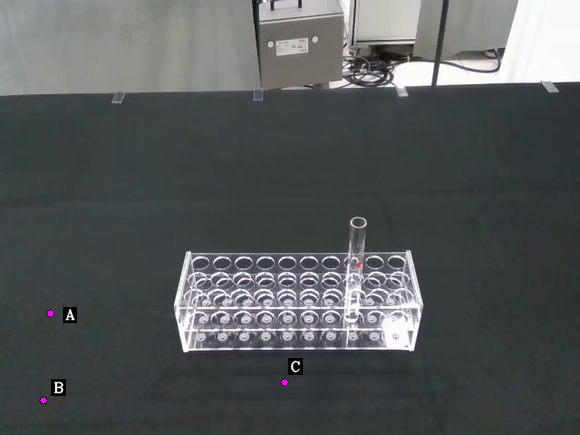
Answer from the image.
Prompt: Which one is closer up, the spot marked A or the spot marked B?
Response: The spot marked B

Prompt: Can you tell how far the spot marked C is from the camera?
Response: 569 mm

